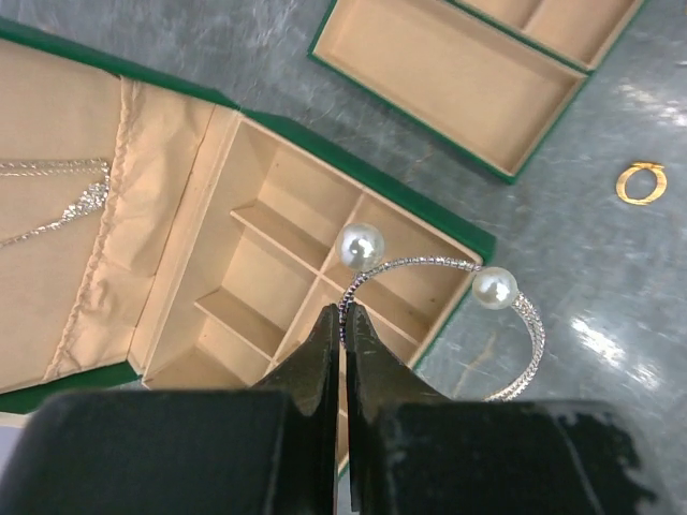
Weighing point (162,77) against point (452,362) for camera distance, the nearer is point (162,77).
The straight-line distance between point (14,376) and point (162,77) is 21.3 centimetres.
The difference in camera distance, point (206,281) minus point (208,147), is 6.0 centimetres.
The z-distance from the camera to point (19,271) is 23.3 centimetres.
